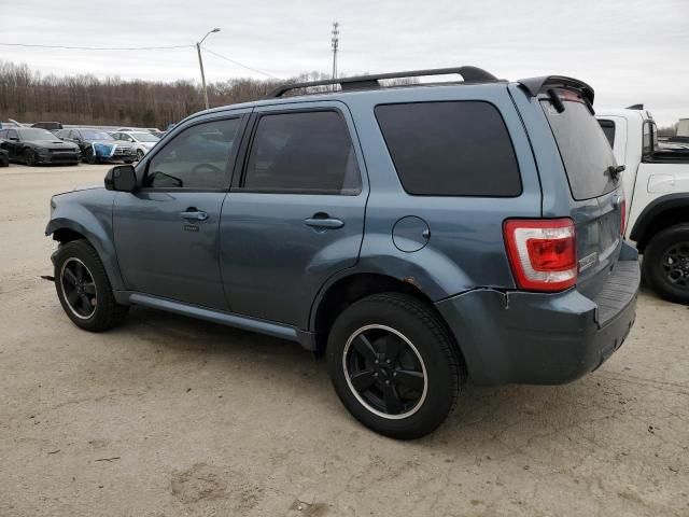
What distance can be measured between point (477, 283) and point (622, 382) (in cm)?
182

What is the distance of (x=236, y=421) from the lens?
3.20 metres

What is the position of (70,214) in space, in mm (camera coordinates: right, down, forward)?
(-2242, -357, 4477)

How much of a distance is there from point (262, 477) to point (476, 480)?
1.04m

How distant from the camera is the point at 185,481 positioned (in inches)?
104

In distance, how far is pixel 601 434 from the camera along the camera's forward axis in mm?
3043

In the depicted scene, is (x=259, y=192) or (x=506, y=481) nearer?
(x=506, y=481)

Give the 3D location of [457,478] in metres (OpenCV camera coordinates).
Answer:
(0.55, 1.07, 2.67)

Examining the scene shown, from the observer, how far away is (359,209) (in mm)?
2918

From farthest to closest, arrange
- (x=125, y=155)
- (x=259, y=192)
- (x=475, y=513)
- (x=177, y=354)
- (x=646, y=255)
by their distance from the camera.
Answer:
(x=125, y=155), (x=646, y=255), (x=177, y=354), (x=259, y=192), (x=475, y=513)

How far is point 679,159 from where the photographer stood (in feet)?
17.9

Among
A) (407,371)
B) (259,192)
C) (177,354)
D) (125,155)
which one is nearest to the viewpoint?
(407,371)

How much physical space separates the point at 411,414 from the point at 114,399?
1904 millimetres

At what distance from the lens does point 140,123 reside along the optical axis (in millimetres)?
79875

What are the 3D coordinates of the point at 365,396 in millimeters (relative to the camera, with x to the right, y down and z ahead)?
(119, 783, 3096)

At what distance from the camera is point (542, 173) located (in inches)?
98.3

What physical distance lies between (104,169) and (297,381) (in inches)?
890

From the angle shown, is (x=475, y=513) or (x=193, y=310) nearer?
(x=475, y=513)

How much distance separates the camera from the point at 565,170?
259 cm

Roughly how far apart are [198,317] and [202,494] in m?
1.50

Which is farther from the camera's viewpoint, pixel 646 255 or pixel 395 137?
pixel 646 255

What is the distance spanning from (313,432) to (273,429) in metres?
0.23

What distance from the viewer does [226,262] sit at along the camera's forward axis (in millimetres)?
3510
